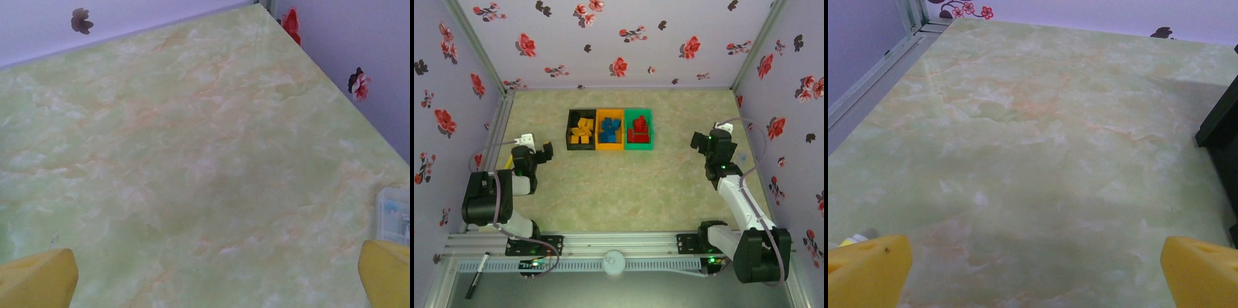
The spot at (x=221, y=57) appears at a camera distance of 405 millimeters.
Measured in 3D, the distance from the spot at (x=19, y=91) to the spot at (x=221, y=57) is 286 millimeters.
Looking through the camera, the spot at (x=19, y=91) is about 394 millimeters away.
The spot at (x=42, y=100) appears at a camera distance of 381 millimeters.
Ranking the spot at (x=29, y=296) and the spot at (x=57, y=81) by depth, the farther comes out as the spot at (x=57, y=81).
